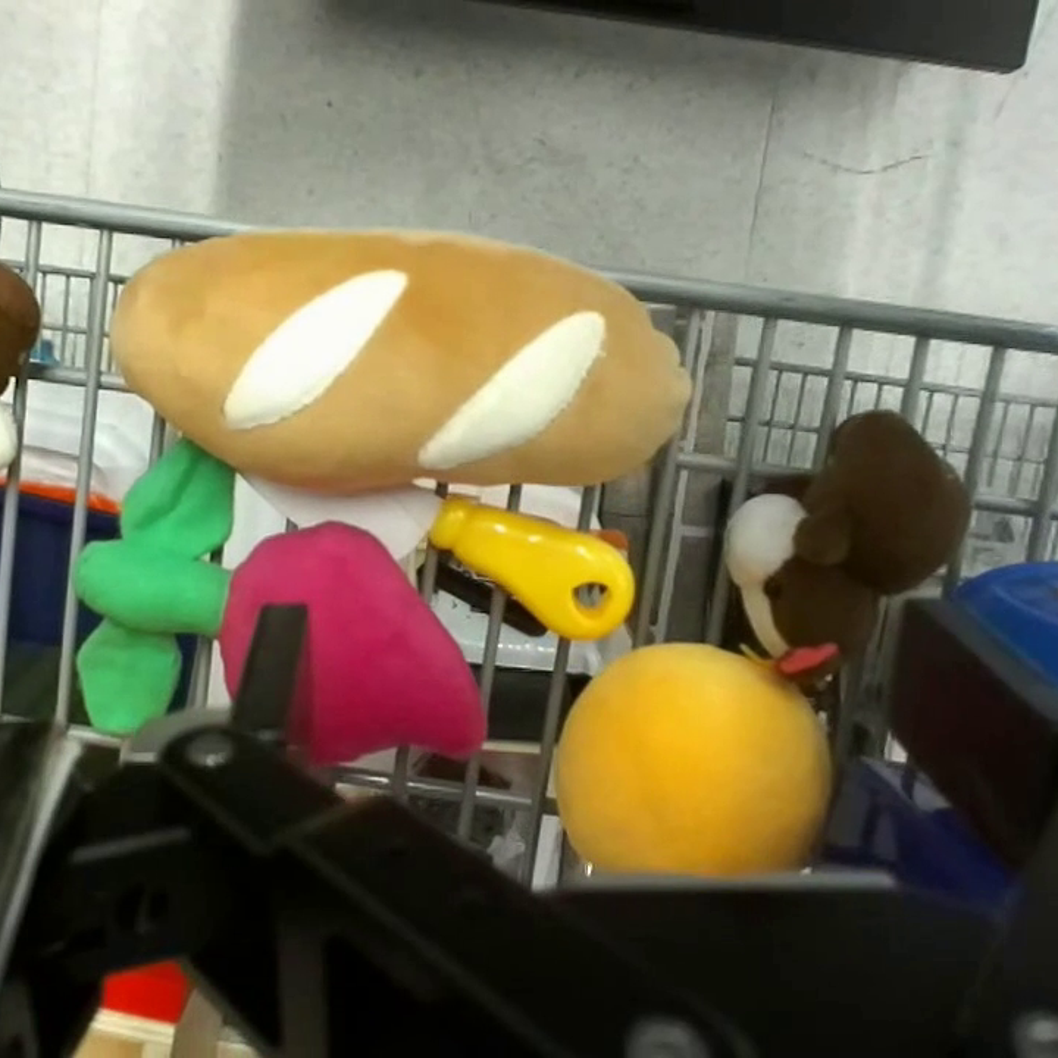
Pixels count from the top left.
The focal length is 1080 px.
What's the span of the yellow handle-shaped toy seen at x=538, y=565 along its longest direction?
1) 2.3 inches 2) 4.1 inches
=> 1
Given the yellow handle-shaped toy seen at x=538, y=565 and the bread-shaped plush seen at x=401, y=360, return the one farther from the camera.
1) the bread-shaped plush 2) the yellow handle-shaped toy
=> 2
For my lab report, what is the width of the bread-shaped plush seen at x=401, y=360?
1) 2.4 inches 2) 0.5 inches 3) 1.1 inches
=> 1
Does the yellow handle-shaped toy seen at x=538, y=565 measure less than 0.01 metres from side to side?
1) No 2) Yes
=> 1
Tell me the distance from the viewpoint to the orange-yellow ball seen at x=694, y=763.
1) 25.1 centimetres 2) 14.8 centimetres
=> 1
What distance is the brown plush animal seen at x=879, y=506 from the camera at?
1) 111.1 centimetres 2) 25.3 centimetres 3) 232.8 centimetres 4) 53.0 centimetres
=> 2
